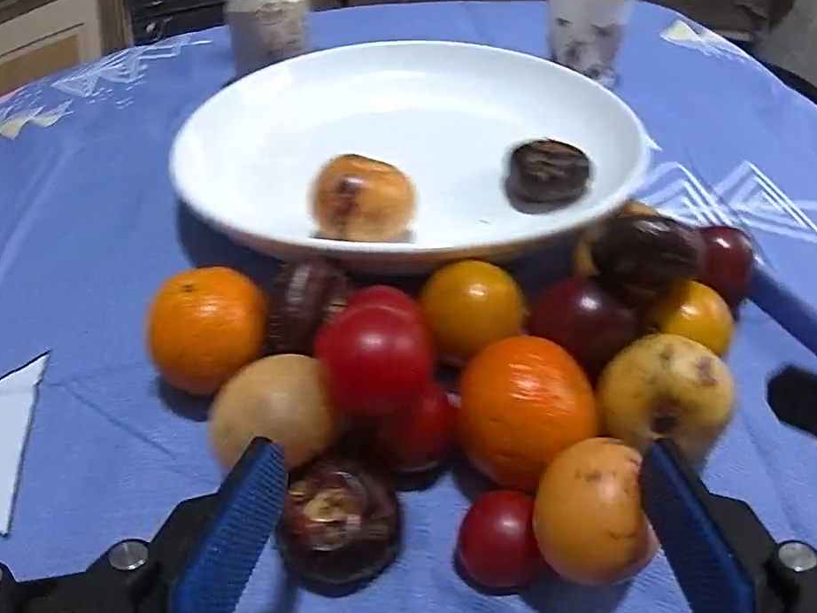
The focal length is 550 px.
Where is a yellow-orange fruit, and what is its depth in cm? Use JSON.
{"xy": [364, 197], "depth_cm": 20.6}
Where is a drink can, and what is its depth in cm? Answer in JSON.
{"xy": [268, 21], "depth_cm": 34.0}
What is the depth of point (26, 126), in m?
0.37
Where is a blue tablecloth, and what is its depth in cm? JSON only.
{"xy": [26, 218], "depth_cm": 27.1}
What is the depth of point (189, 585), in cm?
6.7
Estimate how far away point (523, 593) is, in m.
0.14
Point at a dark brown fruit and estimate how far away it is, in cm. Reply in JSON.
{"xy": [548, 173], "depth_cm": 25.1}
